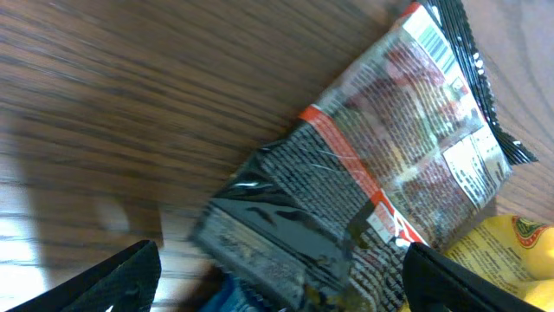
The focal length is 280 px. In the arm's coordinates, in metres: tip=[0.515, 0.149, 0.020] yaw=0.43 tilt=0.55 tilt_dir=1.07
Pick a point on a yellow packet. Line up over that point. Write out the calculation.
Yellow packet: pixel (505, 250)
Where the gripper would land: (248, 226)
Gap right in the picture ≈ 0.106 m
Gap up in the picture ≈ -0.013 m
Picture right, in the arm's axes = (cos(yaw), sin(yaw)) = (cos(0.43), sin(0.43)) = (0.909, 0.417)
Picture up, in the arm's axes = (-sin(yaw), cos(yaw)) = (-0.417, 0.909)
Move = gap right × picture right + gap up × picture up = 0.106 × (0.909, 0.417) + (-0.013) × (-0.417, 0.909) = (0.102, 0.032) m
New position = tip + move = (0.515, 0.149) + (0.102, 0.032) = (0.617, 0.181) m
Distance to move = √(0.102² + 0.032²) = 0.107 m
Lined up already (within 0.02 m)? 0.107 ≥ 0.02, so no
